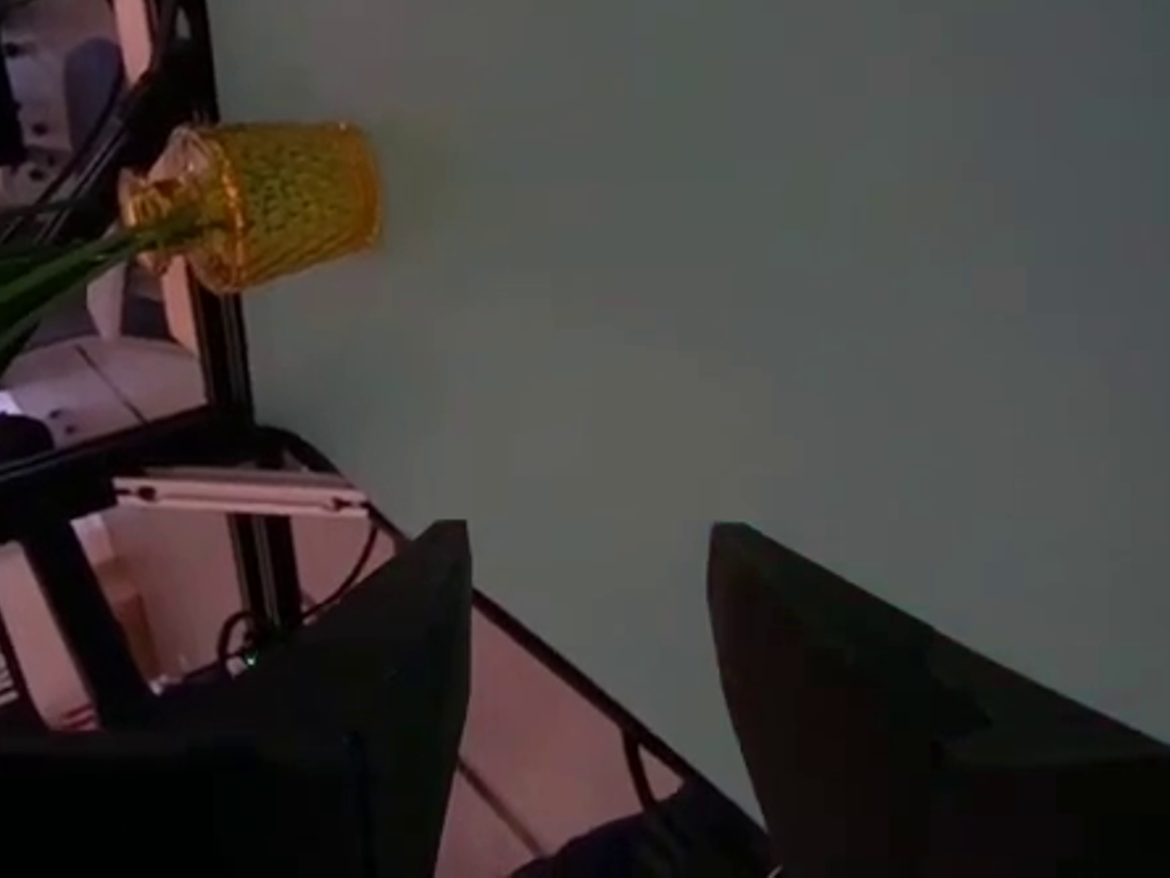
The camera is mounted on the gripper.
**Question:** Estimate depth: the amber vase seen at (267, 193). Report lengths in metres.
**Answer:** approx. 0.349 m

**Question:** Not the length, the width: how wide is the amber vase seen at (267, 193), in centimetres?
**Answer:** approx. 6.8 cm

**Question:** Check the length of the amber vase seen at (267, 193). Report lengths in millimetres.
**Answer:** approx. 106 mm

